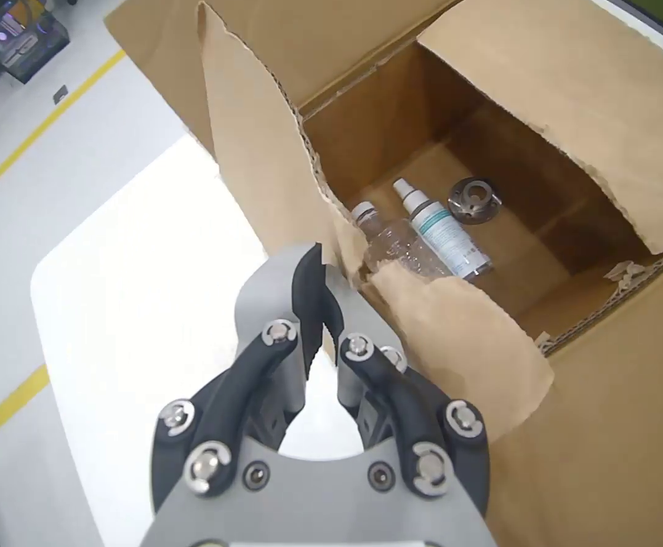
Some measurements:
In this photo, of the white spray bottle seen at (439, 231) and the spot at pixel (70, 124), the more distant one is the spot at pixel (70, 124).
